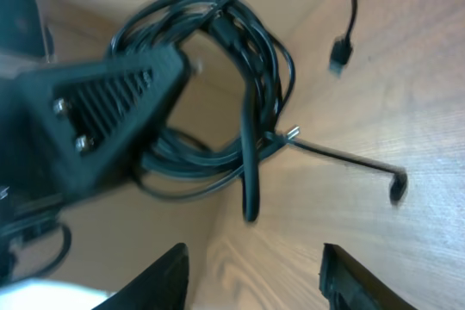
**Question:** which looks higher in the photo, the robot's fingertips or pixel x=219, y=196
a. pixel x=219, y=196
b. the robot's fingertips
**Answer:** a

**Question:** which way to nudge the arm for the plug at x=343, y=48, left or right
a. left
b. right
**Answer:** b

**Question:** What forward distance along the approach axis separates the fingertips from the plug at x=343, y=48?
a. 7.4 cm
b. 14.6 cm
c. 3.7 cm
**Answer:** b

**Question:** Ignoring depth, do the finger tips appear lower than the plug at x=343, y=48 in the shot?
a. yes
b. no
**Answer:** a

